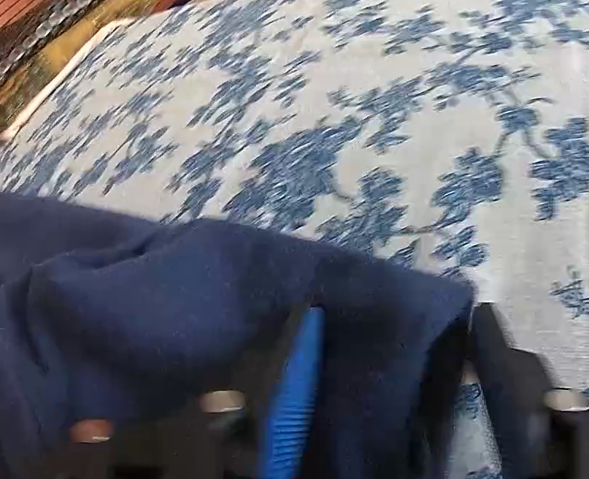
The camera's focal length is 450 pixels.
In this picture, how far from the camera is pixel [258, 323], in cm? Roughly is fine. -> 12 cm
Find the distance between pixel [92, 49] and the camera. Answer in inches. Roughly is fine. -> 18 in
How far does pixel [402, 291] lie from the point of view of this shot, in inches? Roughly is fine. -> 4 in
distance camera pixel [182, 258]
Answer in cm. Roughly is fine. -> 14 cm
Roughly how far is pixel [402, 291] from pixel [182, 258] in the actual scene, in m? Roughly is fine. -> 0.07 m
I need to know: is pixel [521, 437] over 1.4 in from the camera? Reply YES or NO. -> YES
